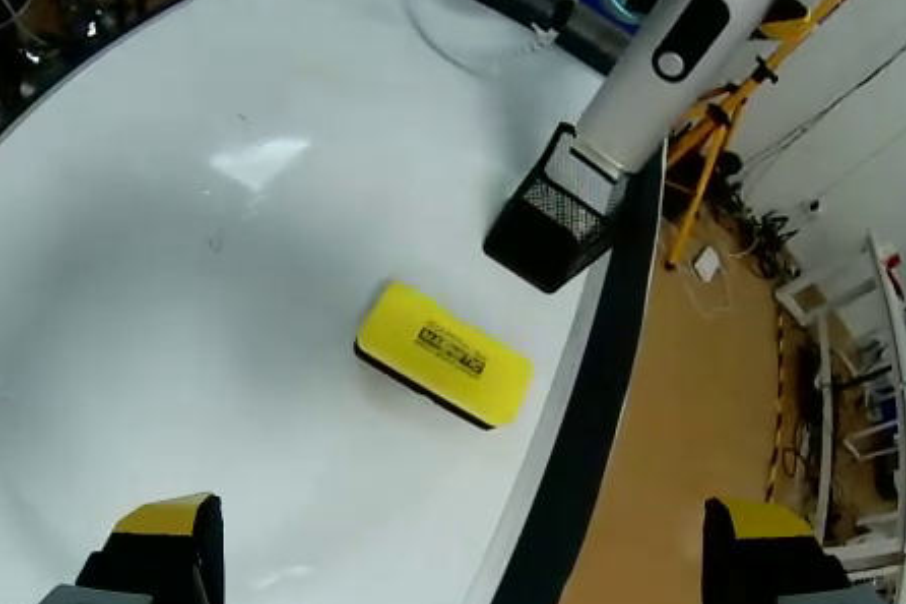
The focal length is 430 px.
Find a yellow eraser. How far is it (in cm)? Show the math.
Position in the image: (415, 340)
Edges: (371, 313), (520, 403)
Size in the image = sqrt((520 - 371)^2 + (403 - 313)^2) = 174 px
Physical size ≈ 11.1 cm
Distance from the camera = focal length * physical size / size in the image = 430 * 11.1 / 174 = 27.4 cm
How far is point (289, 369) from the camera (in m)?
0.249
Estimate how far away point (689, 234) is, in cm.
185.7
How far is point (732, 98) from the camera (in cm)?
129.1
